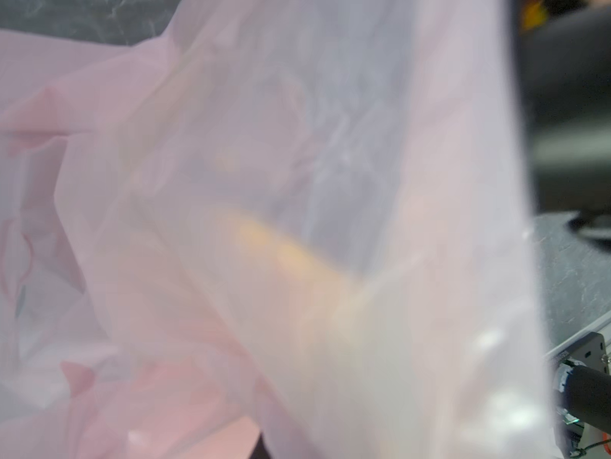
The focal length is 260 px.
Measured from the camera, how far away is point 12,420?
0.167 meters

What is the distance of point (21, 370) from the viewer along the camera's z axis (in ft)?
0.555

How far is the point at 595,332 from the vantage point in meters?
0.409

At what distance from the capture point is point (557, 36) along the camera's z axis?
7.2cm

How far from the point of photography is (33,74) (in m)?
0.169

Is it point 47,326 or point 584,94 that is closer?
point 584,94

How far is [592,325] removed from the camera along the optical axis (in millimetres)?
407

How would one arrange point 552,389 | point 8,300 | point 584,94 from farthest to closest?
1. point 552,389
2. point 8,300
3. point 584,94

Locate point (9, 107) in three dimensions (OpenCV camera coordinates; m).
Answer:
(-0.202, -0.078, 0.165)

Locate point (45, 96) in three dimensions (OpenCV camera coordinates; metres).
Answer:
(-0.185, -0.088, 0.173)

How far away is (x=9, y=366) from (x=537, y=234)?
55.1 centimetres

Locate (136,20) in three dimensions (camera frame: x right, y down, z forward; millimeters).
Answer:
(-129, -148, 187)

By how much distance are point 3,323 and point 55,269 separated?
42mm

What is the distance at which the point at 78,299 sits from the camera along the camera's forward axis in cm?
18.4

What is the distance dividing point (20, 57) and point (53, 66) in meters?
0.017

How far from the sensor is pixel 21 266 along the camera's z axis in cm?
17.0

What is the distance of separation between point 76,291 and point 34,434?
0.092 metres

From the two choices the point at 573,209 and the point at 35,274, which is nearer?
the point at 573,209

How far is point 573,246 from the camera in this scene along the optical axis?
1.276 ft

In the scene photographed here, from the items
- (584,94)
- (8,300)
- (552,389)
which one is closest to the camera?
(584,94)

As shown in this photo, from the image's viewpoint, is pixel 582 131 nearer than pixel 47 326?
Yes

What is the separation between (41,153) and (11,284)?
8.8 cm
